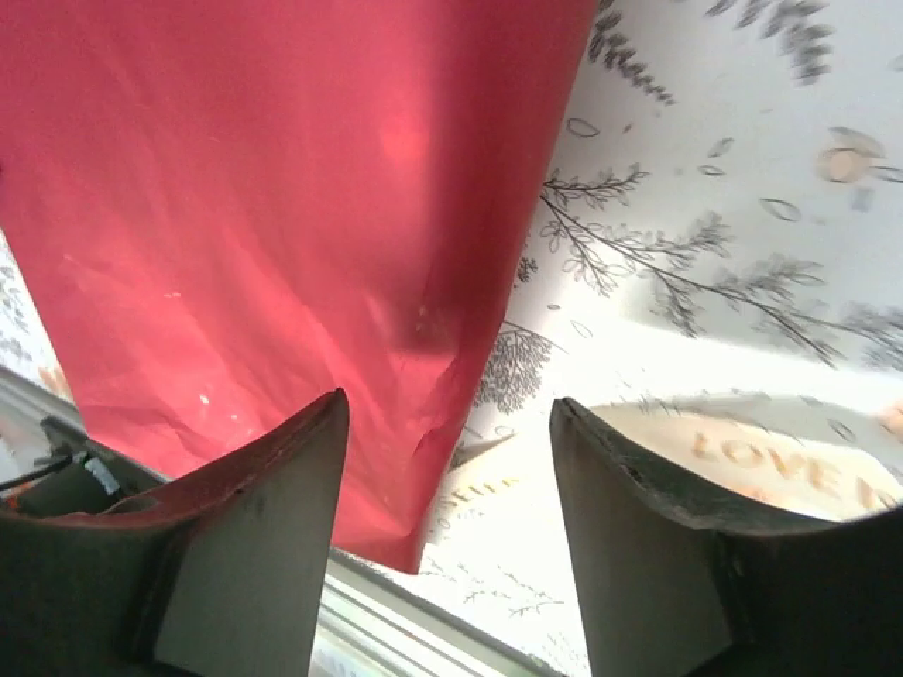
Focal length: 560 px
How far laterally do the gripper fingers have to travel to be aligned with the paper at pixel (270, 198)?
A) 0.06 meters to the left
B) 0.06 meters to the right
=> A) 0.06 meters to the left
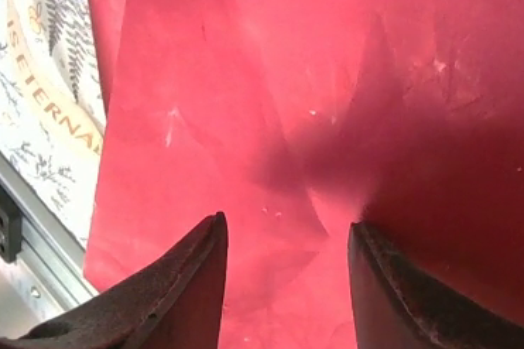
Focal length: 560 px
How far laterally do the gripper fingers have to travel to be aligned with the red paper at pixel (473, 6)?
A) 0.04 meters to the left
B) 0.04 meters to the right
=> B) 0.04 meters to the right
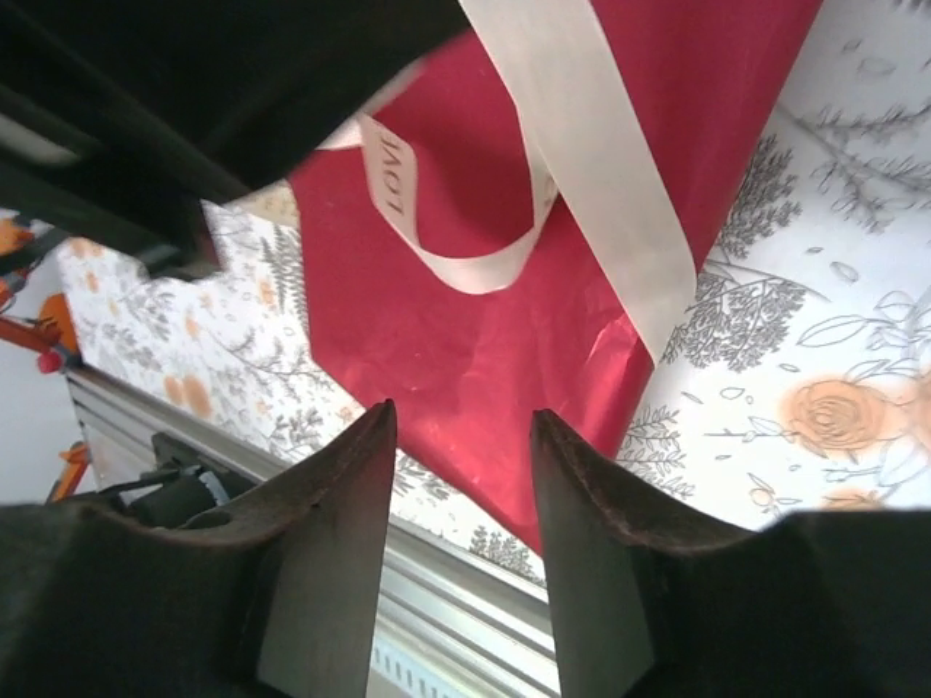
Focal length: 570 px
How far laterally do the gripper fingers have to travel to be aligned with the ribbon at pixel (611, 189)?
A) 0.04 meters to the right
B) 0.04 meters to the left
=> A) 0.04 meters to the right
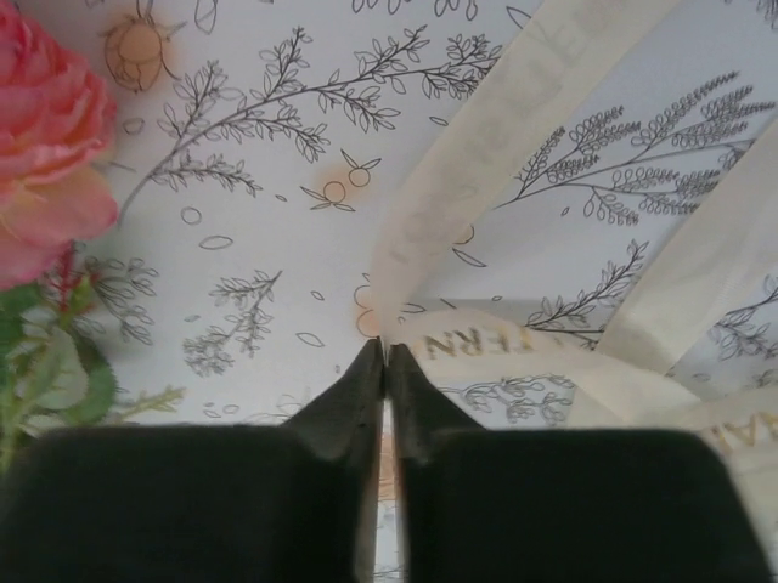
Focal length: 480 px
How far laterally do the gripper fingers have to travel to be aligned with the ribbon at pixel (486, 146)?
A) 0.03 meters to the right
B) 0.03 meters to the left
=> A) 0.03 meters to the right
